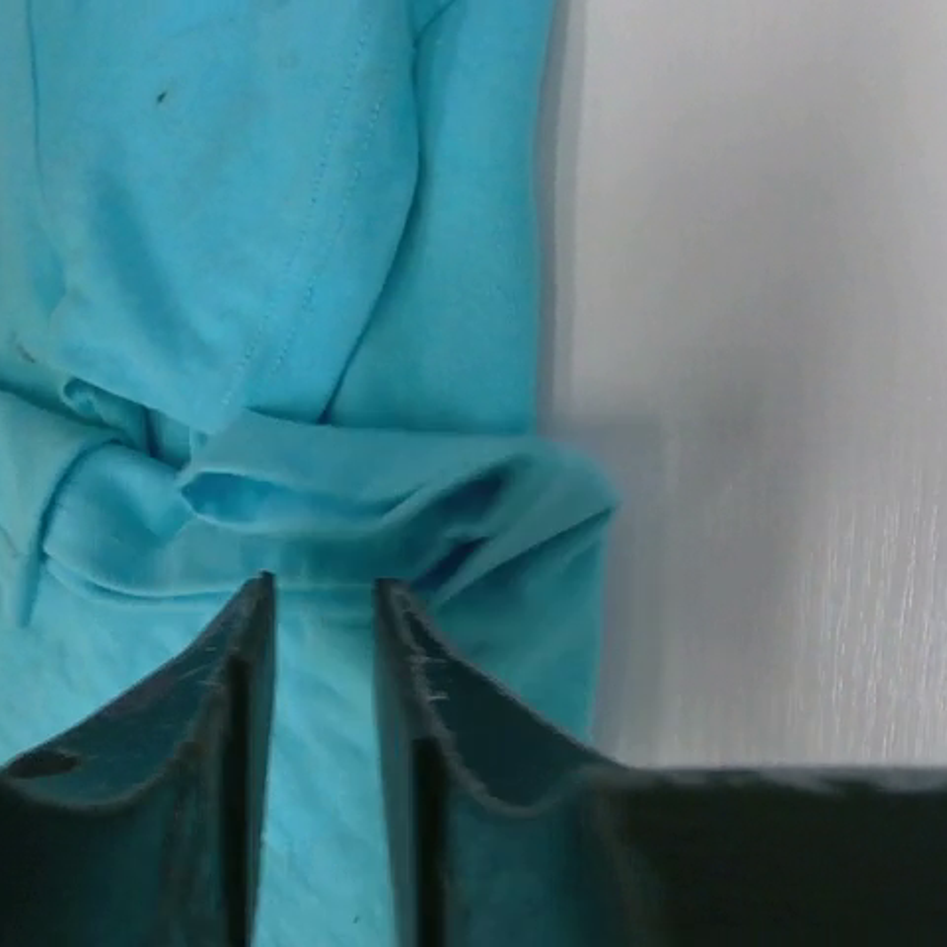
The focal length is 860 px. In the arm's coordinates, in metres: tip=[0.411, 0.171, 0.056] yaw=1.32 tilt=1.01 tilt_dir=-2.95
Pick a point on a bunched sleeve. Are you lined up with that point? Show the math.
Bunched sleeve: at (381, 496)
Going straight down, the gripper lands at: (425, 577)
Gap right in the picture ≈ 0.001 m
Gap up in the picture ≈ 0.017 m
Picture right, in the arm's axes = (cos(yaw), sin(yaw)) = (cos(1.32), sin(1.32)) = (0.248, 0.969)
Picture up, in the arm's axes = (-sin(yaw), cos(yaw)) = (-0.969, 0.248)
Move = gap right × picture right + gap up × picture up = 0.001 × (0.248, 0.969) + 0.017 × (-0.969, 0.248) = (-0.016, 0.005) m
Goal = tip + move = (0.411, 0.171) + (-0.016, 0.005) = (0.395, 0.176) m
Distance to move = √((-0.016)² + 0.005²) = 0.017 m
Lined up (within 0.02 m)? 0.017 < 0.02, so yes
